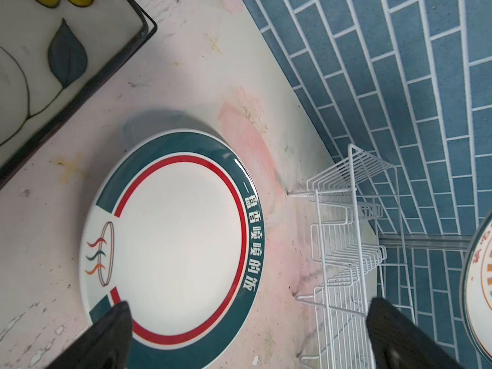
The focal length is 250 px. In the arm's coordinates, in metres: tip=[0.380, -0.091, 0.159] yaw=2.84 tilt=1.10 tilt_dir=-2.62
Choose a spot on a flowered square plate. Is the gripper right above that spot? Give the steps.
Flowered square plate: at (22, 22)
Spot straight below the gripper: (91, 278)
Error right in the picture ~ -0.061 m
Error up in the picture ~ 0.137 m
Picture right, in the arm's axes = (cos(yaw), sin(yaw)) = (cos(2.84), sin(2.84)) = (-0.955, 0.297)
Picture up, in the arm's axes = (-sin(yaw), cos(yaw)) = (-0.297, -0.955)
Move = error right * picture right + error up * picture up = -0.061 * (-0.955, 0.297) + 0.137 * (-0.297, -0.955) = (0.018, -0.149) m
Goal = tip + move = (0.380, -0.091) + (0.018, -0.149) = (0.398, -0.240) m
Length of the move = sqrt(0.018**2 + (-0.149)**2) = 0.150 m
Lined up (within 0.02 m)? 0.150 >= 0.02, so no
